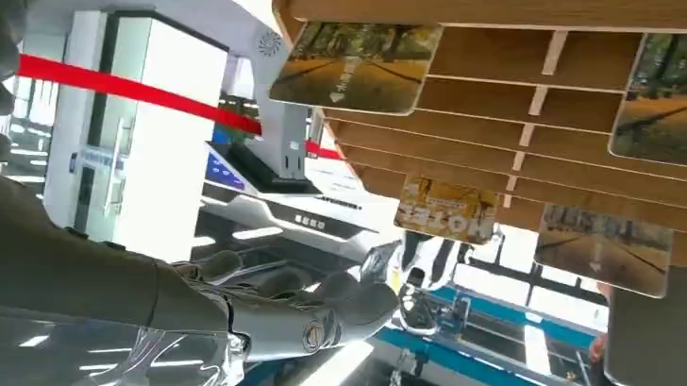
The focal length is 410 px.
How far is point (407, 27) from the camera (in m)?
0.147
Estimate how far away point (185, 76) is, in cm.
366.6
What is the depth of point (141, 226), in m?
3.534
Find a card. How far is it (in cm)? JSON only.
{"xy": [611, 249], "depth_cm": 20.1}
